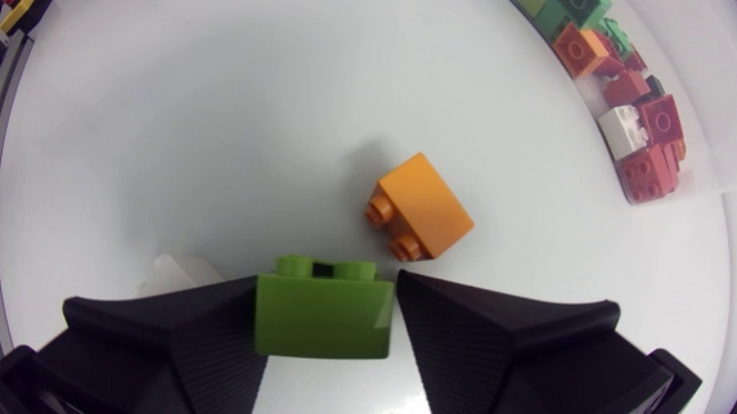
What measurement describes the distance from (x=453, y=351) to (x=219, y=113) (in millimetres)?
139

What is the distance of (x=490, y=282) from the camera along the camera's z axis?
0.12 meters

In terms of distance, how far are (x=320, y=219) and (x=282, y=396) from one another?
0.08 meters

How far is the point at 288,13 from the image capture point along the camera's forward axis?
14.3 cm

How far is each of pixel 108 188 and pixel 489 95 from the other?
214mm

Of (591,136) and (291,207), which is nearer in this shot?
(291,207)

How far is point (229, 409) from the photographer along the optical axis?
0.202 ft

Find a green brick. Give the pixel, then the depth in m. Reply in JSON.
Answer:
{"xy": [326, 318], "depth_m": 0.069}

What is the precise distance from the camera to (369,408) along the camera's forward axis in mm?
105

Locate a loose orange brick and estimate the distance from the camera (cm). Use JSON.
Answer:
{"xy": [421, 212], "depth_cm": 9.2}

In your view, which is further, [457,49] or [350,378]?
[457,49]

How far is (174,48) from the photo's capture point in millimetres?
131

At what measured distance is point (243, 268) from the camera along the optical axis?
0.11 m

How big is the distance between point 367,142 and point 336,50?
0.06 meters

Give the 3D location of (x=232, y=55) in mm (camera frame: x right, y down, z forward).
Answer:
(-74, -83, 133)

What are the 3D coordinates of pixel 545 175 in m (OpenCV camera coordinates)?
(0.097, -0.016, 0.138)

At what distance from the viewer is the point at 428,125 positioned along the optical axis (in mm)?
135

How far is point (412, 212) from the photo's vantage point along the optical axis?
0.09 metres

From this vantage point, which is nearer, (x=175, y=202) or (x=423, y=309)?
(x=423, y=309)
